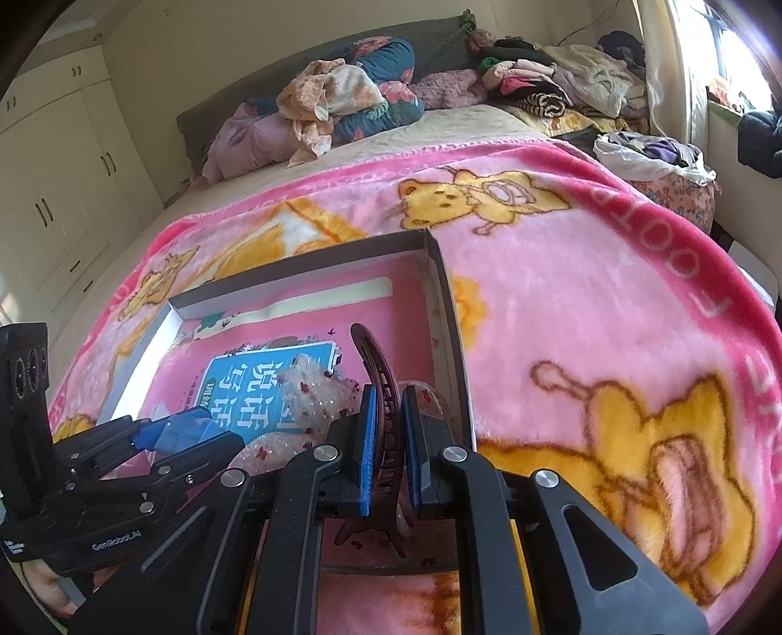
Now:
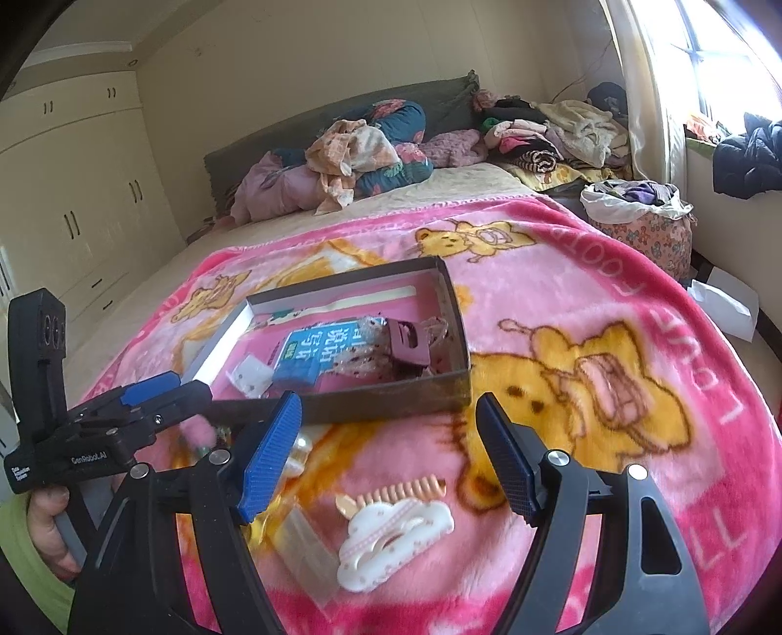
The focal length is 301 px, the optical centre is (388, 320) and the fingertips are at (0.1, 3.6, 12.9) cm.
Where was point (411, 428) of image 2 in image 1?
[365, 593]
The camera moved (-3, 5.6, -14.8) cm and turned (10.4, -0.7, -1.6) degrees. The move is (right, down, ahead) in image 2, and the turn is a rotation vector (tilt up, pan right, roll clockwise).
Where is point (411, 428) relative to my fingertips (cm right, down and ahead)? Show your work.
Same point in image 1: (365, 593)
Lens distortion: too large to triangulate
Depth ≈ 22.0 cm
Right of the camera ≈ 1.7 cm
Down from the camera ≈ 8.3 cm
Offset = (right, down, depth) - fingertips = (1.7, 8.3, 22.0) - (0.1, 3.6, 12.9) = (1.6, 4.7, 9.1) cm
Between the fingers? no
